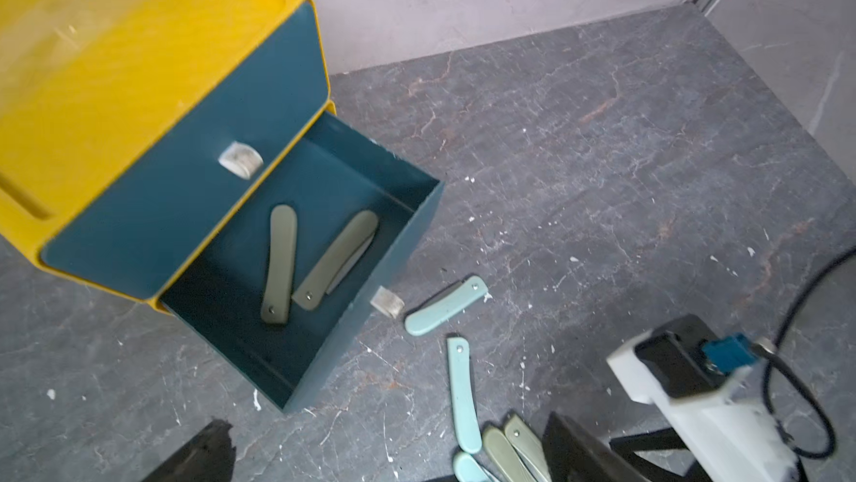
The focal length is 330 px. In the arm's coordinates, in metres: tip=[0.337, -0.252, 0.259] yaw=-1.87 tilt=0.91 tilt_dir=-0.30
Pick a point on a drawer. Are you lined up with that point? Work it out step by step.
Drawer: at (134, 236)
Going straight down, the gripper lands at: (388, 428)
Error right in the picture ≈ -0.133 m
Error up in the picture ≈ 0.086 m
Picture right, in the arm's axes = (cos(yaw), sin(yaw)) = (cos(-1.87), sin(-1.87)) = (-0.295, -0.956)
Picture up, in the arm's axes = (-sin(yaw), cos(yaw)) = (0.956, -0.295)
Move = error right × picture right + error up × picture up = -0.133 × (-0.295, -0.956) + 0.086 × (0.956, -0.295) = (0.121, 0.102) m
Target = tip + move = (0.337, -0.252) + (0.121, 0.102) = (0.458, -0.150) m
Length of the move = √(0.121² + 0.102²) = 0.158 m
Lined up (within 0.02 m)? 0.158 ≥ 0.02, so no
